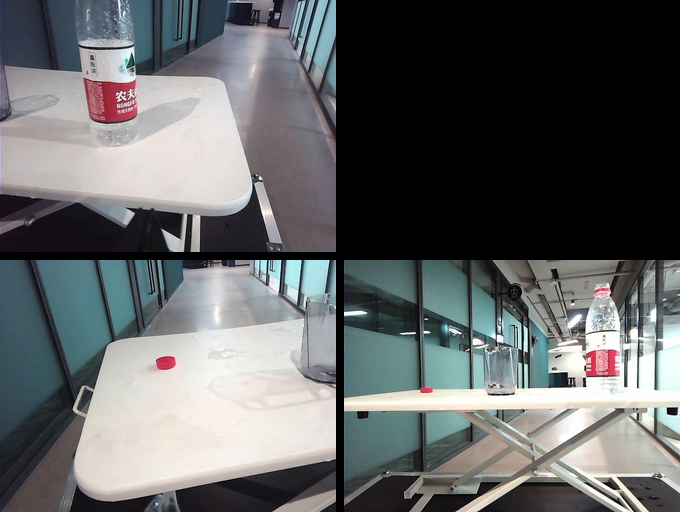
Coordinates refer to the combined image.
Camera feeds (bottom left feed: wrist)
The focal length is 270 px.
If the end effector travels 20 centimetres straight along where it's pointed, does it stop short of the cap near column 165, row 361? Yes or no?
Yes.
